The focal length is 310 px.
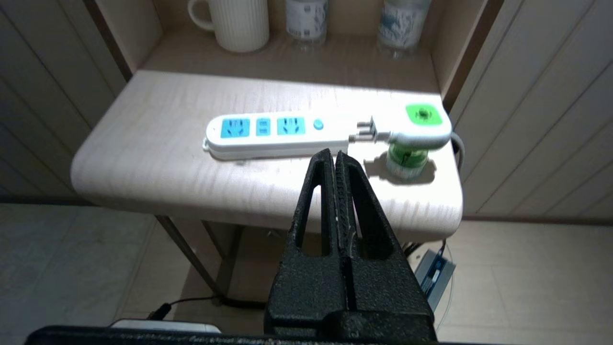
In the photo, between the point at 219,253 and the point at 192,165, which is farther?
the point at 219,253

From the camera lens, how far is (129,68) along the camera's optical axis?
0.46 m

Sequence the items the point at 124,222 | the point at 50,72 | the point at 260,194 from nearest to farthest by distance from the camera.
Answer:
the point at 260,194
the point at 50,72
the point at 124,222

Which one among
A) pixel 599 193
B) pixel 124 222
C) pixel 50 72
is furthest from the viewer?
pixel 124 222

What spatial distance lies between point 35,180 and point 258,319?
0.91m

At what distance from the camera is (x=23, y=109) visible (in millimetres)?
791

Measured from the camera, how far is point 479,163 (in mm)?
916

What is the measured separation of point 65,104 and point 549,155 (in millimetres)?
1307

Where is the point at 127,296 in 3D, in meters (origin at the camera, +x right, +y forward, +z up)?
(-0.599, 1.022, -0.417)

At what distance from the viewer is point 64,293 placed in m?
1.02

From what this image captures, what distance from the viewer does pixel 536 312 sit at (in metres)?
1.04

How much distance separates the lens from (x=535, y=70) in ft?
2.13

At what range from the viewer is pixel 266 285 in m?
1.08

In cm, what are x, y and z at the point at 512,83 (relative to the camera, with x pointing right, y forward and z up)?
(46.3, 68.2, 20.1)

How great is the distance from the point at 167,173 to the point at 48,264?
1072 mm

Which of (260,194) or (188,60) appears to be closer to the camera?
(260,194)

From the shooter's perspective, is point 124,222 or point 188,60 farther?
point 124,222

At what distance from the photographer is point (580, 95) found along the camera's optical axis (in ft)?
2.25

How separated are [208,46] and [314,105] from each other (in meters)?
0.24

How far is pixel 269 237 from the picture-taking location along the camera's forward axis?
117.9 centimetres

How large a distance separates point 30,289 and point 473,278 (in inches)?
60.47

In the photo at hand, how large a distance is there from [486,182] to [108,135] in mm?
1033

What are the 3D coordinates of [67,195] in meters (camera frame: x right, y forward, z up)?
(-0.888, 1.132, -0.086)
